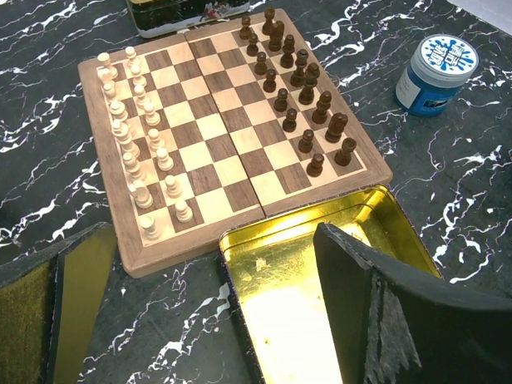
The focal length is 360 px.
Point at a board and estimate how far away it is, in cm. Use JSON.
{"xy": [238, 171], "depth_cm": 37.9}
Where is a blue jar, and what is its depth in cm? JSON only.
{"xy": [441, 66], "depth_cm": 38.3}
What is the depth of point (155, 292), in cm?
35.0
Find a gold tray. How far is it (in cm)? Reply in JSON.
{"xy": [268, 247], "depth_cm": 36.2}
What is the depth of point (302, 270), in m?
0.351
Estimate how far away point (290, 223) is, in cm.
35.5
